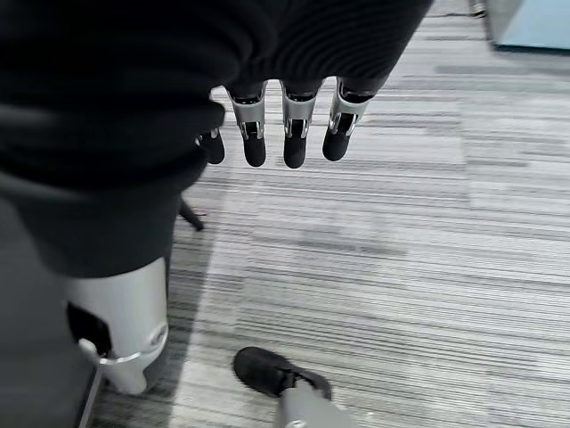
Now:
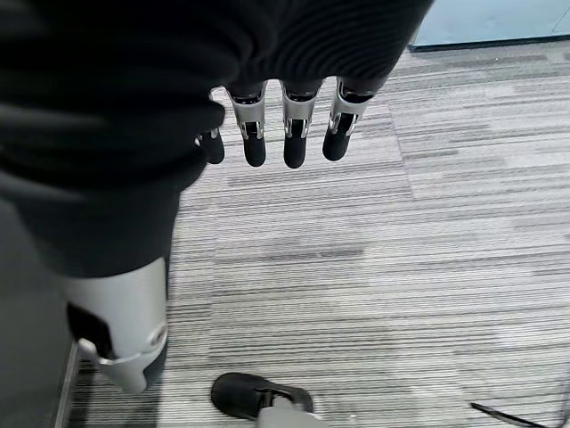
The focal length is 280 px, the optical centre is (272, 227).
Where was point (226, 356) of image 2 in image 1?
[252, 330]
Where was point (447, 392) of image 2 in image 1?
[471, 410]
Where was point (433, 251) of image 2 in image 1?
[482, 265]
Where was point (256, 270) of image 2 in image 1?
[291, 253]
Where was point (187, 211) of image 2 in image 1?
[232, 184]
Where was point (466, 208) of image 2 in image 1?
[527, 225]
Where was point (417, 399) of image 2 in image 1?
[438, 411]
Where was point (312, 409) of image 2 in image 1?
[330, 398]
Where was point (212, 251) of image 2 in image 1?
[251, 227]
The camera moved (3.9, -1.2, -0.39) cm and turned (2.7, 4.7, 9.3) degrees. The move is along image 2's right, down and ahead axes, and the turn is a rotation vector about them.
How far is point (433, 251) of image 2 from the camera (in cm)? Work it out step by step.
Same point in image 1: (482, 265)
Lens distortion: small
Corrected for the turn = (482, 265) rotated by (-2.7, -4.7, -9.3) degrees = (453, 245)
Disparity in x = 453 - 433 = 20 px
Pixels from centre = 453 - 272 = 181 px
Depth = (focal length * move right - pixels from centre * move ahead) / disparity = (280 * 3.9 - 181 * (-0.39)) / 20 = (1092 - (-70.59)) / 20 = 1162.59 / 20 = 58.1 cm
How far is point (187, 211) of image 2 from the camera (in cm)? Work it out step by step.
Same point in image 1: (232, 184)
Lens distortion: small
Corrected for the turn = (232, 184) rotated by (-2.7, -4.7, -9.3) degrees = (203, 206)
Disparity in x = 203 - 187 = 16 px
Pixels from centre = 203 - 272 = -69 px
Depth = (focal length * move right - pixels from centre * move ahead) / disparity = (280 * 3.9 - (-69) * (-0.39)) / 16 = (1092 - 26.91) / 16 = 1065.09 / 16 = 66.6 cm
